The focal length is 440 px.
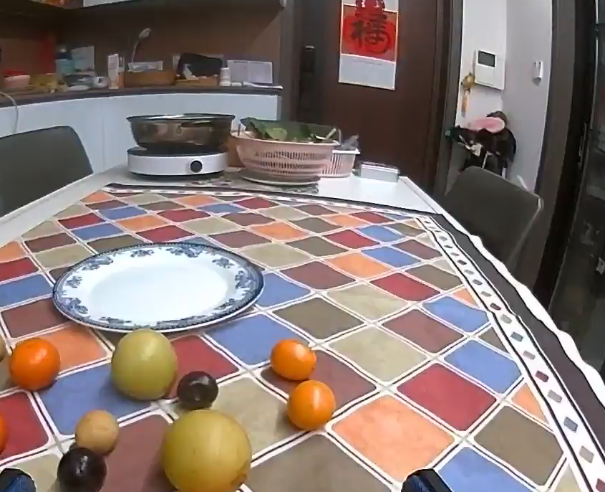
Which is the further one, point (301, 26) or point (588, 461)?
point (301, 26)

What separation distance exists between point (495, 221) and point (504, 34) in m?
1.951

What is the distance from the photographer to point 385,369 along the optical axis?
0.351 meters

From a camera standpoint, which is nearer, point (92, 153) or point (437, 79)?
point (92, 153)

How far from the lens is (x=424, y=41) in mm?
2377

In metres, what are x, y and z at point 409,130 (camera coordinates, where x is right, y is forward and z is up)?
(0.653, 2.544, 0.705)

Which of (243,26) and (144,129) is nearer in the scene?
(144,129)

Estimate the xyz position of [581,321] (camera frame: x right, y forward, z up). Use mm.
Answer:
(1235, 1641, -247)

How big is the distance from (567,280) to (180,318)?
1980 millimetres

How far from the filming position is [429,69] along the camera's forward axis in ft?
7.967

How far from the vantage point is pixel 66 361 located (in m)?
0.305

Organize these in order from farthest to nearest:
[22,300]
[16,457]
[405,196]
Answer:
[405,196] > [22,300] > [16,457]

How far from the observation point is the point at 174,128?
0.941 meters

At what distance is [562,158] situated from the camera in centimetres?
174.9

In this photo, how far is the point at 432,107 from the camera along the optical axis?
2487 millimetres

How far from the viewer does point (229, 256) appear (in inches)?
20.27

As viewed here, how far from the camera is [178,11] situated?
6.999 feet

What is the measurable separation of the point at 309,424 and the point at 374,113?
2475 millimetres

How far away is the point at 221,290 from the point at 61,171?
882 millimetres

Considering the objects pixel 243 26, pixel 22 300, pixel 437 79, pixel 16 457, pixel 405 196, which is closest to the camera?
pixel 16 457

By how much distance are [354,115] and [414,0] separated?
33.43 inches

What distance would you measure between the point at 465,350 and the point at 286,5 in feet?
7.288

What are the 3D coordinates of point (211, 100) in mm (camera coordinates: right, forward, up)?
(-412, 2059, 727)
